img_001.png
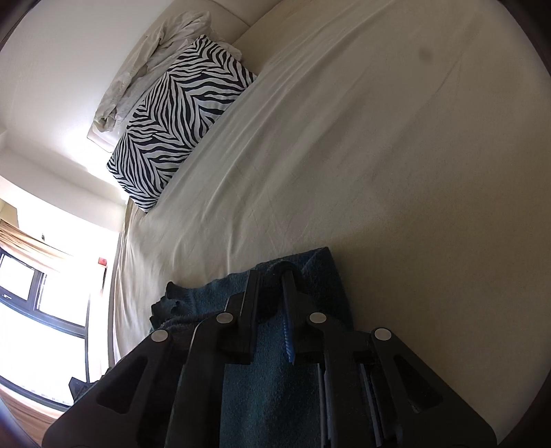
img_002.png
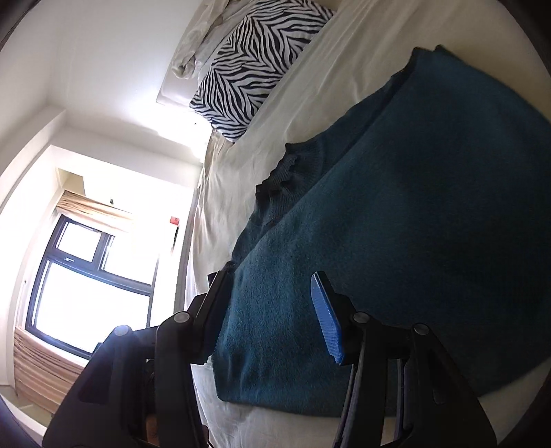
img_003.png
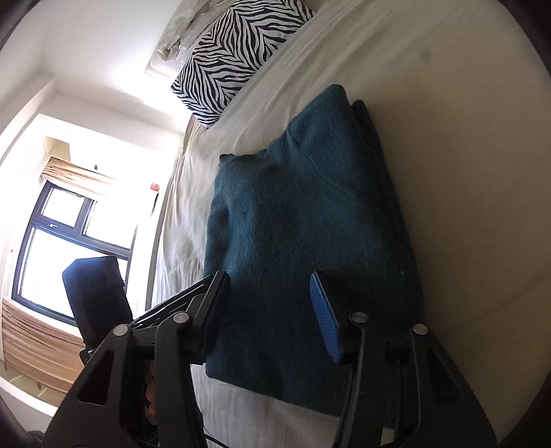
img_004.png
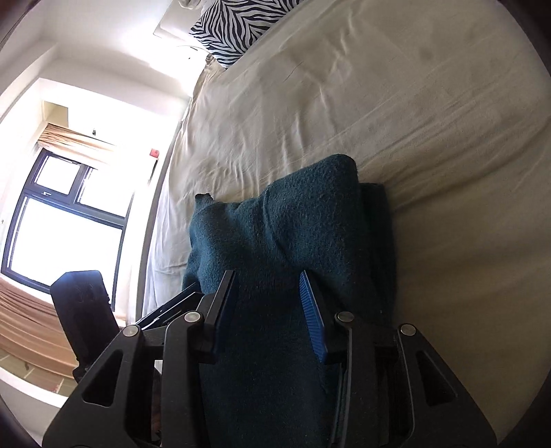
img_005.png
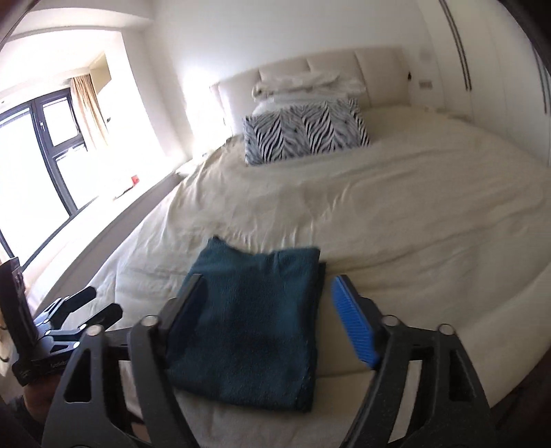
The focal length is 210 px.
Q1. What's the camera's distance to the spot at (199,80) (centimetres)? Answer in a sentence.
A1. The spot at (199,80) has a depth from the camera of 177.7 centimeters.

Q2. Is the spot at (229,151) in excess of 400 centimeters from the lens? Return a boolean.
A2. false

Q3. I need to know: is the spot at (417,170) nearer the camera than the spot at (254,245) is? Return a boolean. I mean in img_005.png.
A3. false

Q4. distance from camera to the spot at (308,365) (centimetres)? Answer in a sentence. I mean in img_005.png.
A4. Relative to the camera, the spot at (308,365) sits at a depth of 19.1 centimeters.

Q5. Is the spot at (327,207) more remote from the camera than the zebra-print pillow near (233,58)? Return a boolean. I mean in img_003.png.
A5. false

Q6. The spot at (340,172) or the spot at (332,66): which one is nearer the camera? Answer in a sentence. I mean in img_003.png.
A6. Measured from the camera, the closer of the spot at (340,172) and the spot at (332,66) is the spot at (340,172).

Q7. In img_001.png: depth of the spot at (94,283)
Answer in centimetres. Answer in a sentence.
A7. The distance from the camera to the spot at (94,283) is 172.9 centimeters.

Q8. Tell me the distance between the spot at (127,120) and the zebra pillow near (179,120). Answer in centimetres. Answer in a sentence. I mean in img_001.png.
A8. The spot at (127,120) and the zebra pillow near (179,120) sit about 32.2 centimeters from each other.

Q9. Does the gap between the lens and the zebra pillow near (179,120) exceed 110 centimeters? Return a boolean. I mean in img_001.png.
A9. false

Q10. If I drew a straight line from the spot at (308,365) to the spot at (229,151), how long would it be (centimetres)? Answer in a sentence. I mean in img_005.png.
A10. The distance from the spot at (308,365) to the spot at (229,151) is 154.9 centimeters.

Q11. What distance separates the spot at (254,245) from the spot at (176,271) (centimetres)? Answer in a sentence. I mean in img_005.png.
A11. The 3D distance between the spot at (254,245) and the spot at (176,271) comes to 19.9 centimeters.

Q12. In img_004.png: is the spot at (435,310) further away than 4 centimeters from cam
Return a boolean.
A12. true

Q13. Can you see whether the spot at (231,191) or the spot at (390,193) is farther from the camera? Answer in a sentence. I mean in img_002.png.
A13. As for the spot at (231,191) and the spot at (390,193), the farther away is the spot at (231,191).

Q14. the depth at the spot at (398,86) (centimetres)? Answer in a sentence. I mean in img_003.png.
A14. The spot at (398,86) has a depth from the camera of 15.7 centimeters.

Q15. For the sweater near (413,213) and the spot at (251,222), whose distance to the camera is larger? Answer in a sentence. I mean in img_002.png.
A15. Of the sweater near (413,213) and the spot at (251,222), the one farther from the camera is the spot at (251,222).

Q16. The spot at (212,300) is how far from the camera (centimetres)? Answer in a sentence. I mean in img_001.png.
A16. The estimated depth of the spot at (212,300) from the camera is 21.4 centimeters.

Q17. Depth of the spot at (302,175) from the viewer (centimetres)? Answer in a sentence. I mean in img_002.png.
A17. From where the picture was taken, the spot at (302,175) is about 26.7 centimeters away.

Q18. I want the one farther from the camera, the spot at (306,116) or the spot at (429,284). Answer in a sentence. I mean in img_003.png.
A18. Seen from the camera, of the spot at (306,116) and the spot at (429,284) the further one is the spot at (306,116).

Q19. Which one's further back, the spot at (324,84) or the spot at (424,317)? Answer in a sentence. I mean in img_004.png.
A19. Between the spot at (324,84) and the spot at (424,317), the more distant from the lens is the spot at (324,84).

